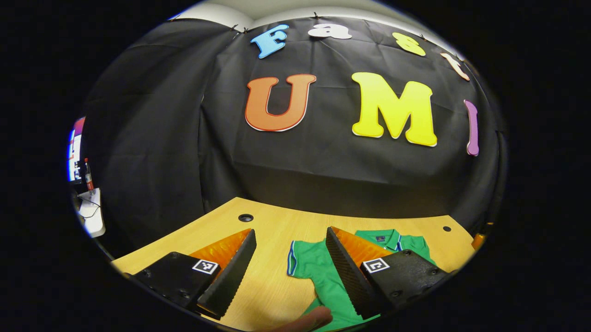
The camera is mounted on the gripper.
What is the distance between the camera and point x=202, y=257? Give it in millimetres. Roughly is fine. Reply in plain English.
Point x=202, y=257 sits about 73 mm away.
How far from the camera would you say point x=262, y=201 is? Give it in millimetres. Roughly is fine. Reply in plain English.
Maybe 595 mm.
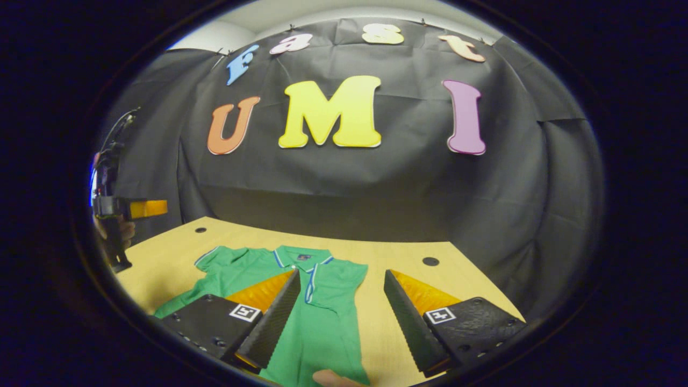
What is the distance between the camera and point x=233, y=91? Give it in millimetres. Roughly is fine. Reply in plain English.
Point x=233, y=91 sits about 577 mm away.
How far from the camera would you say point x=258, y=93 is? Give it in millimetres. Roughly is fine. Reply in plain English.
Maybe 553 mm.
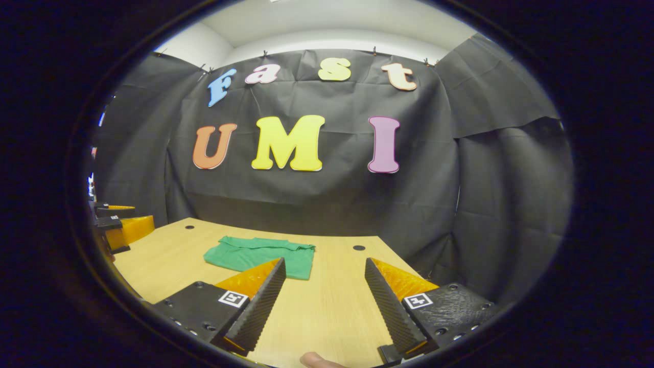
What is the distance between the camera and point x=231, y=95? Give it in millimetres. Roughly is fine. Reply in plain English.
Point x=231, y=95 sits about 766 mm away.
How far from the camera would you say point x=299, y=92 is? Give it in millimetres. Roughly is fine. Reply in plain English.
Maybe 756 mm.
